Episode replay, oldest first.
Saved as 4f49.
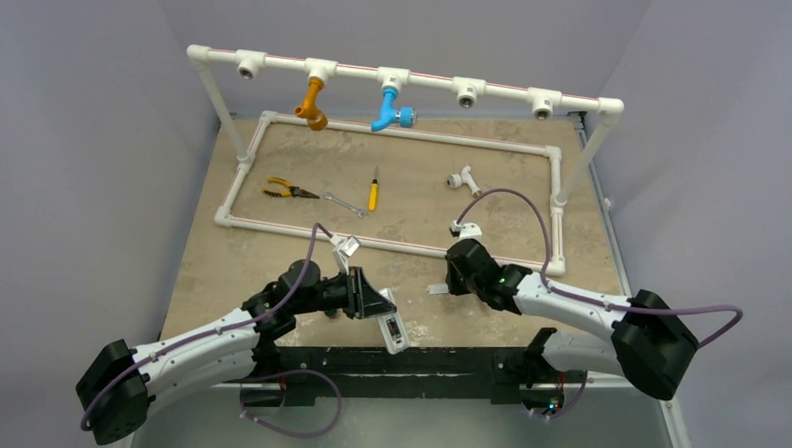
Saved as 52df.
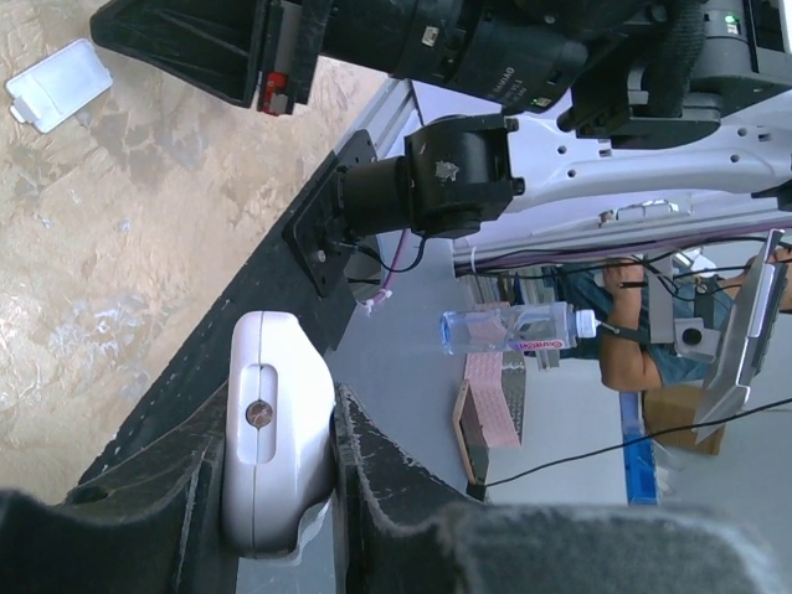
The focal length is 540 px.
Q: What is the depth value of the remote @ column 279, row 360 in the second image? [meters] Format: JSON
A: {"estimate_m": 0.105}
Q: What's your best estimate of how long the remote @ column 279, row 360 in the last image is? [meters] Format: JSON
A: {"estimate_m": 0.047}
